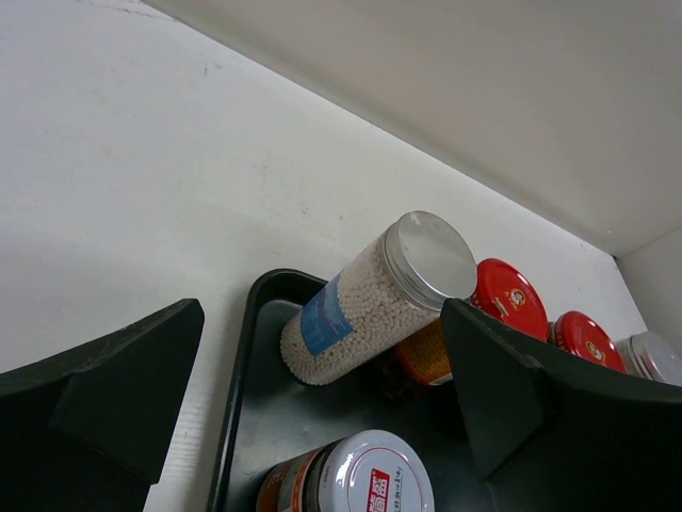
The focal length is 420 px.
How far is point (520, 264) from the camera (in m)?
0.592
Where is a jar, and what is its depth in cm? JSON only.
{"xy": [394, 288], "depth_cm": 22.2}
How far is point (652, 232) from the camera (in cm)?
79.0
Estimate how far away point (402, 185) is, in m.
0.533
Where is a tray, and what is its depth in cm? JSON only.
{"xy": [278, 418], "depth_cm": 28.9}
